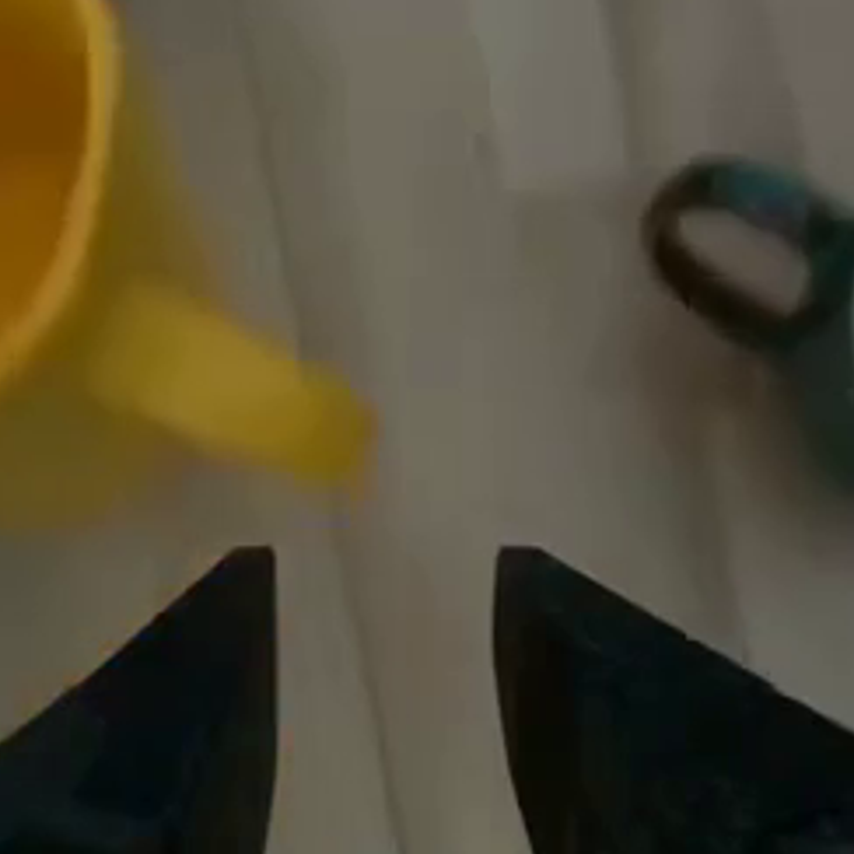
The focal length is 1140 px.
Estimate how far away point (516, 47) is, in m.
0.37
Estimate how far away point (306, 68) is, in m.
0.38
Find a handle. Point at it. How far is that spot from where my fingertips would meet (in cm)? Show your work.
Where the fingertips would meet: at (407, 612), depth ~ 11.0 cm
Handle: at (190, 369), depth ~ 13.4 cm
Ahead = object depth - fingertip depth = 13.4 - 11.0 = 2.4 cm
Right of the fingertips ~ -2.3 cm
Down from the fingertips ~ -2.4 cm
Distance = sqrt(ahead**2 + right**2 + down**2) = sqrt(2.4**2 + (-2.3)**2 + (-2.4)**2) = 4.1 cm
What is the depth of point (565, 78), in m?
0.36
